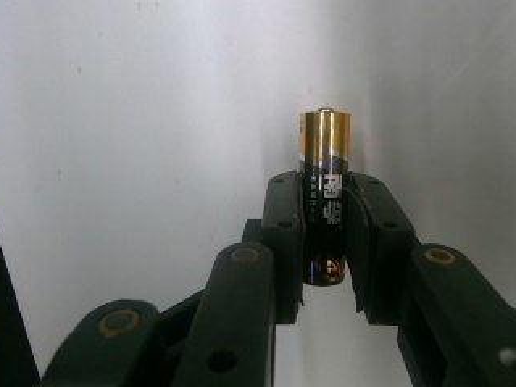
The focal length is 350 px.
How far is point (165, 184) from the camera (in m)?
0.129
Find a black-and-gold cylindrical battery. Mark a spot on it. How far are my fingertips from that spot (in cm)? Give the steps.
Where the fingertips would meet: pixel (322, 213), depth ≈ 11.2 cm
Black-and-gold cylindrical battery: pixel (324, 124), depth ≈ 9.0 cm
Ahead = object depth − fingertip depth = 9.0 − 11.2 = -2.2 cm
Right of the fingertips ≈ -0.1 cm
Down from the fingertips ≈ -2.4 cm
Total distance = √(ahead² + right² + down²) = √((-2.2)² + (-0.1)² + (-2.4)²) = 3.3 cm
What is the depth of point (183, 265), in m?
0.134
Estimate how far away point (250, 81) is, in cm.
12.4
